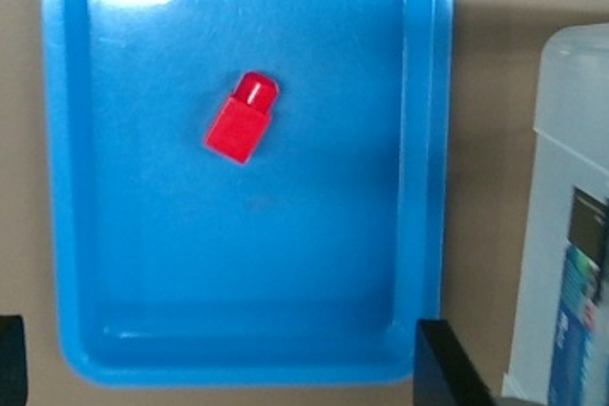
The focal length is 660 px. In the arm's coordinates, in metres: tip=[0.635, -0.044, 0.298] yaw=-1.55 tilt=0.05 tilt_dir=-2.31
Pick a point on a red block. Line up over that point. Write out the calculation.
Red block: pixel (243, 116)
Where the gripper would land: (231, 152)
Gap right in the image ≈ 0.008 m
Gap up in the image ≈ 0.024 m
Image right, in the arm's axes = (cos(yaw), sin(yaw)) = (cos(-1.55), sin(-1.55)) = (0.021, -1.000)
Image up, in the arm's axes = (-sin(yaw), cos(yaw)) = (1.000, 0.021)
Move = gap right × image right + gap up × image up = 0.008 × (0.021, -1.000) + 0.024 × (1.000, 0.021) = (0.024, -0.007) m
Target = tip + move = (0.635, -0.044) + (0.024, -0.007) = (0.659, -0.051) m
Length of the move = √(0.024² + (-0.007)²) = 0.025 m
Lined up before the move (within 0.02 m)? 0.025 ≥ 0.02, so no
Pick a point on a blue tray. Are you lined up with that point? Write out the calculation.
Blue tray: pixel (72, 205)
Where the gripper would land: (231, 152)
Gap right in the image ≈ -0.110 m
Gap up in the image ≈ -0.036 m
Image right, in the arm's axes = (cos(yaw), sin(yaw)) = (cos(-1.55), sin(-1.55)) = (0.021, -1.000)
Image up, in the arm's axes = (-sin(yaw), cos(yaw)) = (1.000, 0.021)
Move = gap right × image right + gap up × image up = -0.110 × (0.021, -1.000) + (-0.036) × (1.000, 0.021) = (-0.038, 0.109) m
Target = tip + move = (0.635, -0.044) + (-0.038, 0.109) = (0.597, 0.065) m
Length of the move = √((-0.038)² + 0.109²) = 0.115 m
Lined up (within 0.02 m)? 0.115 ≥ 0.02, so no
